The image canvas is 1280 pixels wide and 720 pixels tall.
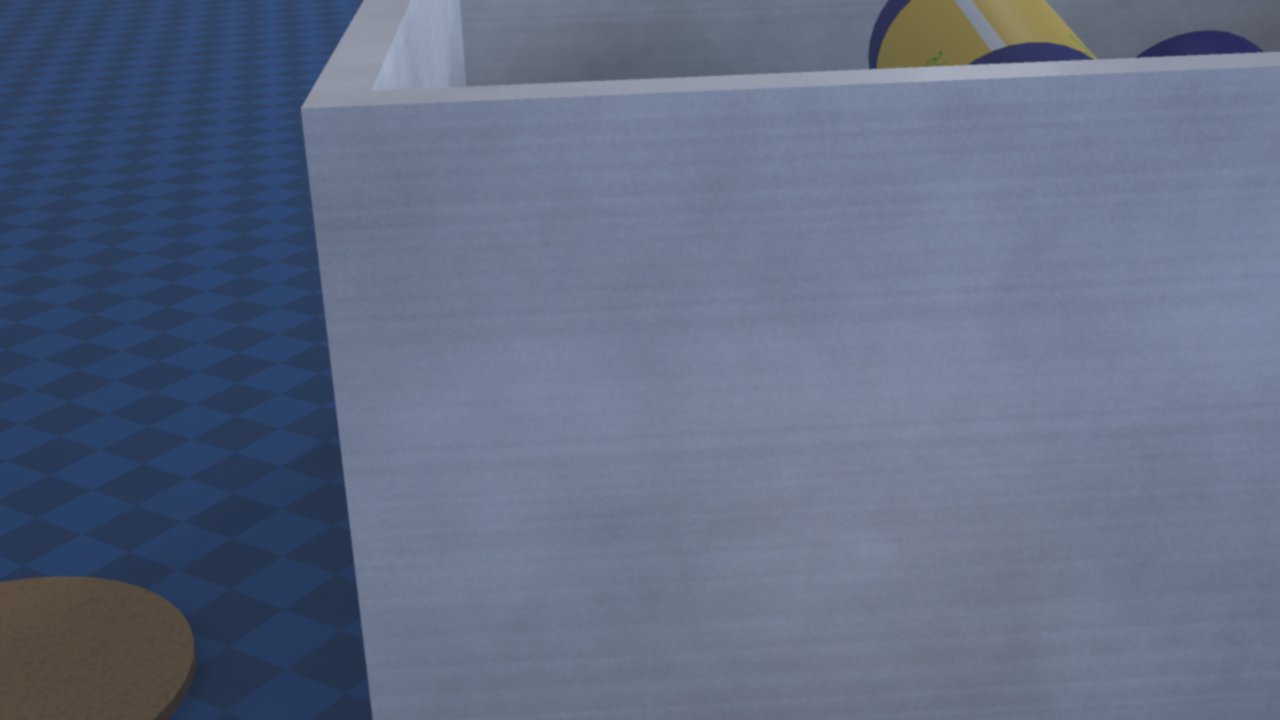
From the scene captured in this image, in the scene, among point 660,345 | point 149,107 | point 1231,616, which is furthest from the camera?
point 149,107

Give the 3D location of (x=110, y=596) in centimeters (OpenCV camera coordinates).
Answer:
(-15.0, 6.7, 44.5)

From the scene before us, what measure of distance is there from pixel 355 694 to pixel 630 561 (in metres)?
0.12

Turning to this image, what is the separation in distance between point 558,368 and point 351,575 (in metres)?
0.18

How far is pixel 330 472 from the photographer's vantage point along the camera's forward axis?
0.52 metres

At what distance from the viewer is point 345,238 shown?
28.8 centimetres

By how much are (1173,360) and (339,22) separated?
1.03m

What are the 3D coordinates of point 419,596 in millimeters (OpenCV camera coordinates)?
(-45, 48, 318)

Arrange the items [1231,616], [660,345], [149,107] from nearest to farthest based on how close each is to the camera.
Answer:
[660,345], [1231,616], [149,107]

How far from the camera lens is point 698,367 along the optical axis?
0.30 meters

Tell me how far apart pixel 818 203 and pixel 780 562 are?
77mm

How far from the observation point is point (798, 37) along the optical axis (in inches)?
22.38

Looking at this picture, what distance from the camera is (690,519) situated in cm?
31.5

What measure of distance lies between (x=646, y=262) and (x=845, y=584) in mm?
82

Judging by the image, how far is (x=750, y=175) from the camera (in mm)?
287

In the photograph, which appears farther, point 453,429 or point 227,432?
point 227,432

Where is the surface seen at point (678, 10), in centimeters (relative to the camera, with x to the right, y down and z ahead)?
(1.4, -12.5, 56.2)

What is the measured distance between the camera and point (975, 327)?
302 millimetres

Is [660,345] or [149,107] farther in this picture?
[149,107]

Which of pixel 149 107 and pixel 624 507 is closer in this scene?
pixel 624 507

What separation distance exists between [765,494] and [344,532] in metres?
0.21

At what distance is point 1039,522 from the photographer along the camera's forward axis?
1.049 feet

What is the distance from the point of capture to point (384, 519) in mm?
311
